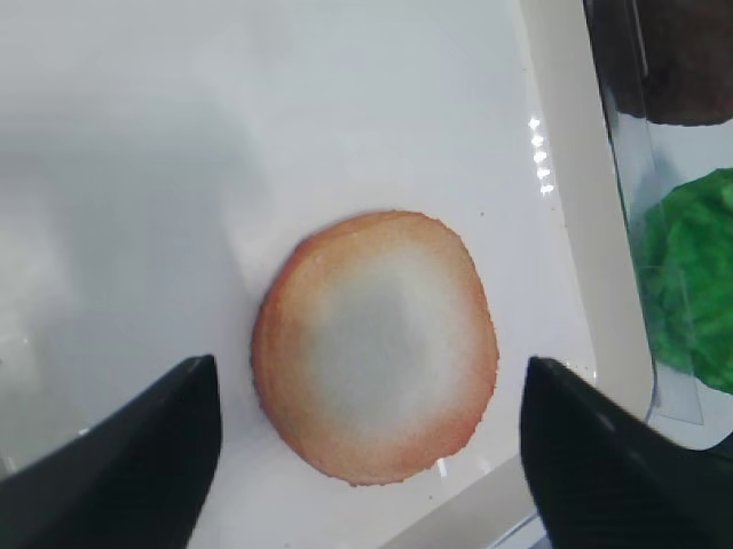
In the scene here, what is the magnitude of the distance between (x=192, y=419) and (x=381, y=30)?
0.504ft

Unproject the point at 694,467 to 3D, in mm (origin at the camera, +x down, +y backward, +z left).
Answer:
(30, -76, -44)

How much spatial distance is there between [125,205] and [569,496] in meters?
0.137

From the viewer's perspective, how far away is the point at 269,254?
18.6 cm

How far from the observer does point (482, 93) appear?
0.228m

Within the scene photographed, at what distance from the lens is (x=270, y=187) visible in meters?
0.185

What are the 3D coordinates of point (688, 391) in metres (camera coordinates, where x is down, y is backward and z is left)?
(0.067, -0.267, -0.152)

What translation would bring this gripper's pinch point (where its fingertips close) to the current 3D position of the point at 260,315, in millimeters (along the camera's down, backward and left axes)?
(-6, -61, 36)

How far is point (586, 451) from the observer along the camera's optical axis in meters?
0.089

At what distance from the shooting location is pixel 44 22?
15.3cm

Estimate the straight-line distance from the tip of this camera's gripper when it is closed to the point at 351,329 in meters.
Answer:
0.063

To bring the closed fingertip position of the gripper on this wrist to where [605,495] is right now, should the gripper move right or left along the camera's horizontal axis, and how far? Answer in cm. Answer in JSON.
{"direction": "right", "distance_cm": 3.4}

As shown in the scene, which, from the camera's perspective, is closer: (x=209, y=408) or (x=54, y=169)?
(x=209, y=408)

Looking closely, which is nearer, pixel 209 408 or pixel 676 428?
pixel 209 408

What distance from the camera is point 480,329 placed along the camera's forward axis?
0.681 ft

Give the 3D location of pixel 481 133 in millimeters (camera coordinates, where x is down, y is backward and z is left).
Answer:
(-47, -229, -46)

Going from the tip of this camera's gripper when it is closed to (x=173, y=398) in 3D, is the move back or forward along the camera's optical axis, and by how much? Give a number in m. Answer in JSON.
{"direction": "back", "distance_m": 0.026}

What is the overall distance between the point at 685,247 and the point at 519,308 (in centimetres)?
8.7

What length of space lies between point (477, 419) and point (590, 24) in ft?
0.533

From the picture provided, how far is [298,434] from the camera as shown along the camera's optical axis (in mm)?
177

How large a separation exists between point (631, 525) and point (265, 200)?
140mm

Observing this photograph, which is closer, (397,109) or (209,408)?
(209,408)

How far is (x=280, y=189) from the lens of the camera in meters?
0.187

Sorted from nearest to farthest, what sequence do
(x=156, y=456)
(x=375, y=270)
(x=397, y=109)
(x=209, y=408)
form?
(x=156, y=456) < (x=209, y=408) < (x=375, y=270) < (x=397, y=109)

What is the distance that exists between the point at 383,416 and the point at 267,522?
52 mm

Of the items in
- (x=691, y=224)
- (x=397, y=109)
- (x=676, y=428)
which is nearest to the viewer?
(x=397, y=109)

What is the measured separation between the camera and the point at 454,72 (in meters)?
0.221
